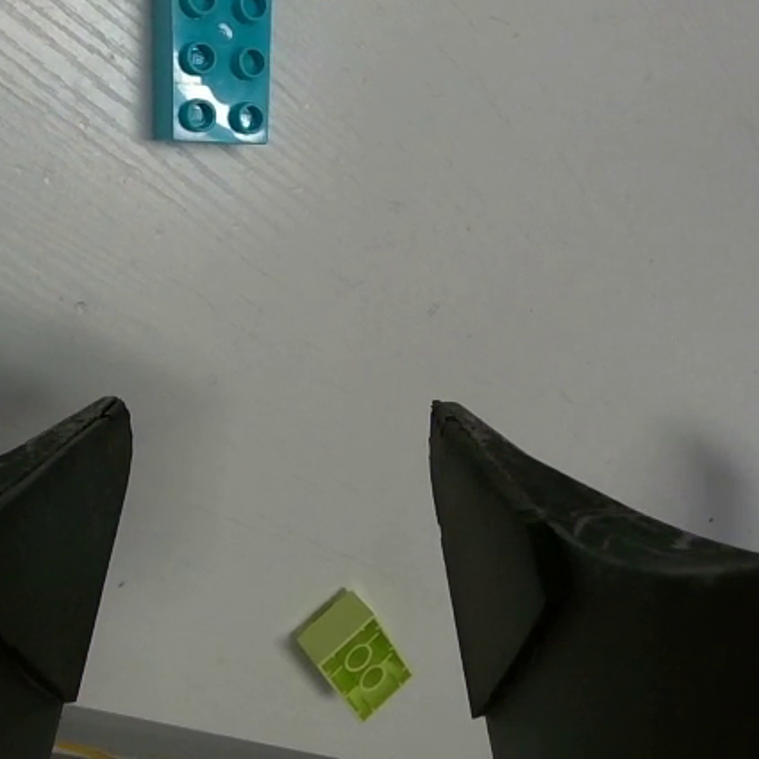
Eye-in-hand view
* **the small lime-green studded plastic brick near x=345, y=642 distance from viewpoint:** 29.0 cm
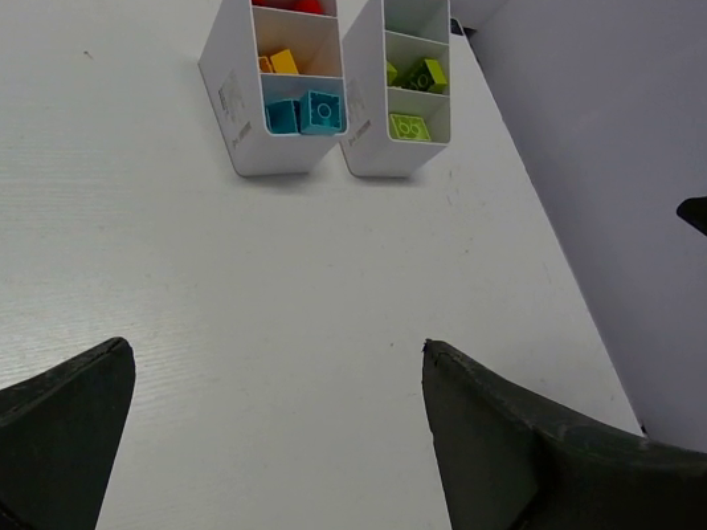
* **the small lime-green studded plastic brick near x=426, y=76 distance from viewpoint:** 55.9 cm
